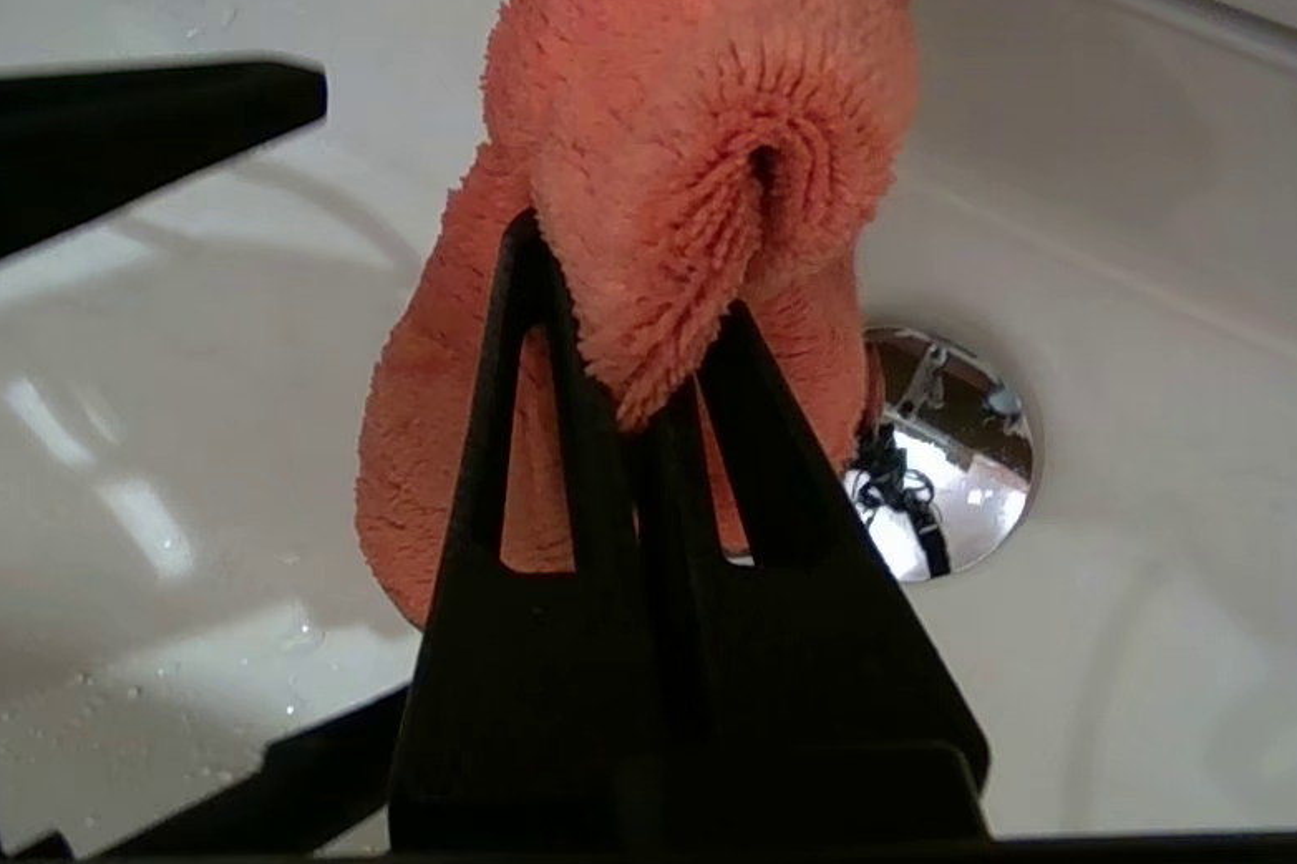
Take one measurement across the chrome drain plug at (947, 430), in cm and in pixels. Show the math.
True size: about 5.9 cm
Edges: (923, 583), (961, 347)
Size in pixels = sqrt((961 - 923)^2 + (583 - 347)^2) = 239 px
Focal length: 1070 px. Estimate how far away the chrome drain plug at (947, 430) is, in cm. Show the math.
Depth = focal length * true size / size in pixels = 1070 * 5.9 / 239 = 26.4 cm
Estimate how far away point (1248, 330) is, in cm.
24.4
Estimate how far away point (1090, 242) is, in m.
0.253
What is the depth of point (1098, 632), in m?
0.254
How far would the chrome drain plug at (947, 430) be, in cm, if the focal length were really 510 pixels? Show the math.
Depth = focal length * true size / size in pixels = 510 * 5.9 / 239 = 12.6 cm
